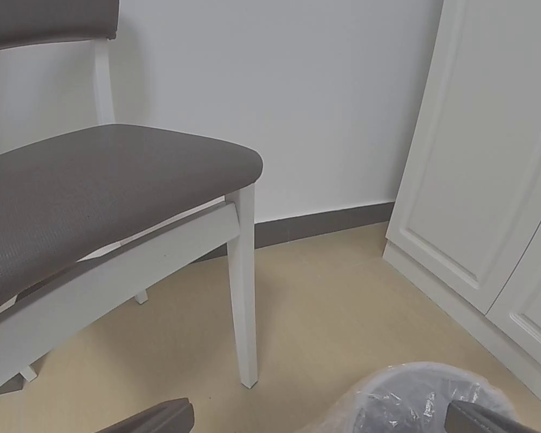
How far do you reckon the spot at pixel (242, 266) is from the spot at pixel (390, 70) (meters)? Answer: 0.823 metres
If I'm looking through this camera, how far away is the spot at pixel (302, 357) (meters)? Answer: 0.551 metres
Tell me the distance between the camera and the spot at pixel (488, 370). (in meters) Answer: 0.482 metres
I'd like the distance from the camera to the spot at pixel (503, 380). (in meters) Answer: 0.449 metres
